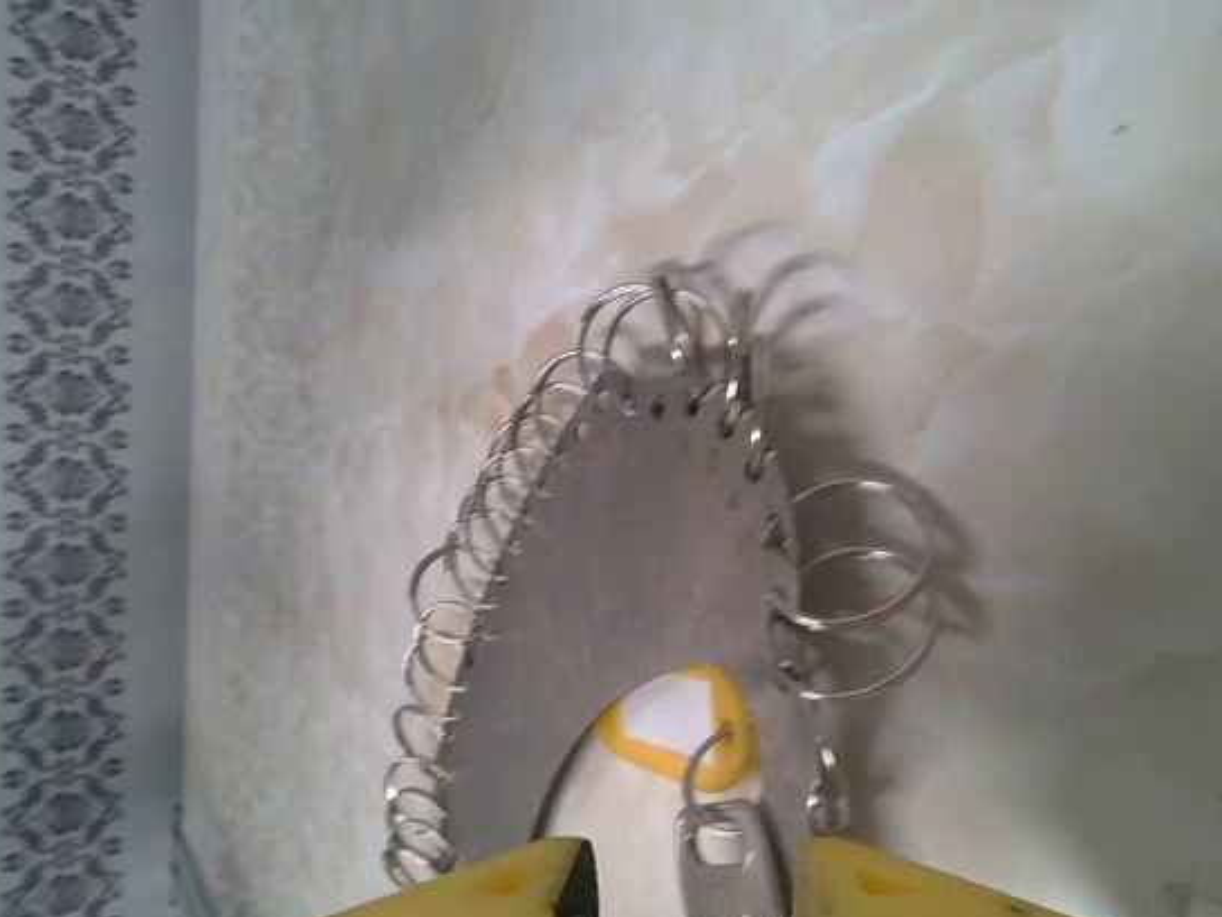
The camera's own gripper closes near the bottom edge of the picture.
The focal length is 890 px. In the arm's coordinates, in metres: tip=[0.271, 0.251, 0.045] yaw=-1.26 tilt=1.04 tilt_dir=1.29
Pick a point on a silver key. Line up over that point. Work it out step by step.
Silver key: at (729, 868)
Going straight down, the gripper lands at: (910, 828)
Offset right in the image ≈ -0.027 m
Offset up in the image ≈ -0.010 m
Image right, in the arm's axes = (cos(yaw), sin(yaw)) = (cos(-1.26), sin(-1.26)) = (0.306, -0.952)
Image up, in the arm's axes = (-sin(yaw), cos(yaw)) = (0.952, 0.306)
Move = offset right × image right + offset up × image up = -0.027 × (0.306, -0.952) + (-0.010) × (0.952, 0.306) = (-0.018, 0.023) m
New position = tip + move = (0.271, 0.251) + (-0.018, 0.023) = (0.253, 0.274) m
Distance to move = √((-0.018)² + 0.023²) = 0.029 m
Lined up before the move (within 0.02 m)? 0.029 ≥ 0.02, so no
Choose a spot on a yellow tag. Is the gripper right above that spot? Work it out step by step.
Yellow tag: at (644, 736)
Going straight down, the gripper lands at: (910, 828)
Offset right in the image ≈ -0.058 m
Offset up in the image ≈ 0.005 m
Image right, in the arm's axes = (cos(yaw), sin(yaw)) = (cos(-1.26), sin(-1.26)) = (0.306, -0.952)
Image up, in the arm's axes = (-sin(yaw), cos(yaw)) = (0.952, 0.306)
Move = offset right × image right + offset up × image up = -0.058 × (0.306, -0.952) + 0.005 × (0.952, 0.306) = (-0.013, 0.057) m
New position = tip + move = (0.271, 0.251) + (-0.013, 0.057) = (0.258, 0.308) m
Distance to move = √((-0.013)² + 0.057²) = 0.058 m
Lined up (within 0.02 m)? 0.058 ≥ 0.02, so no
